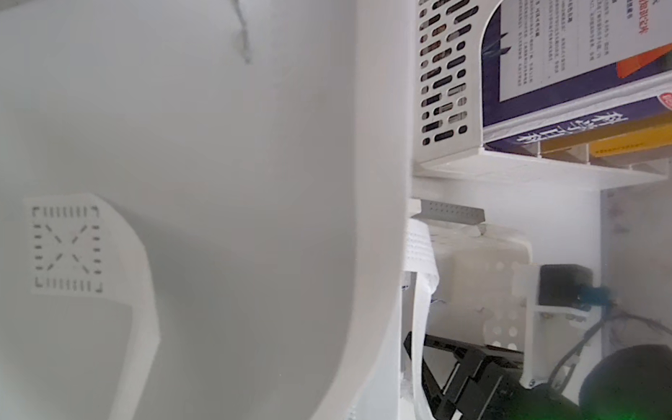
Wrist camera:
(1) Which is the far one, the surface at x=551, y=194 or the surface at x=532, y=320?
Solution: the surface at x=551, y=194
(2) Based on this photo, what's the distance between the surface at x=532, y=320 and the surface at x=588, y=20? In m, please.
Solution: 0.22 m
(3) Depth estimate for the surface at x=531, y=141, please. In m, please.
Solution: 0.48 m
(4) Is it more than 0.69 m from the camera to the surface at x=556, y=48?
Solution: no
(5) How far is the surface at x=598, y=210 located from the surface at x=541, y=13? In m, please.
Solution: 0.37 m
